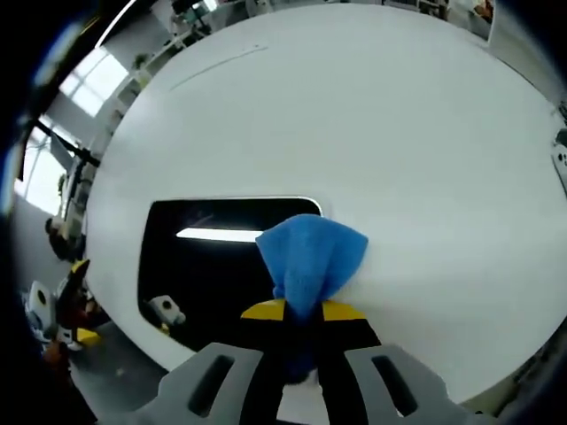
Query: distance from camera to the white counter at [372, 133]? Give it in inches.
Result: Estimated at 6.2 in.
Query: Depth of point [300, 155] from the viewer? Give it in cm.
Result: Close to 16.8 cm.
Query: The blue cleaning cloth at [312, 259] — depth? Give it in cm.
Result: Approximately 10.0 cm.
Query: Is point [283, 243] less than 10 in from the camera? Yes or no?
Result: yes
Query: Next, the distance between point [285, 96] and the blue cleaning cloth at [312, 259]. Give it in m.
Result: About 0.203 m, straight-line.
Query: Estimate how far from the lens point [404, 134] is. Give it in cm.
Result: Point [404, 134] sits about 14.9 cm away.
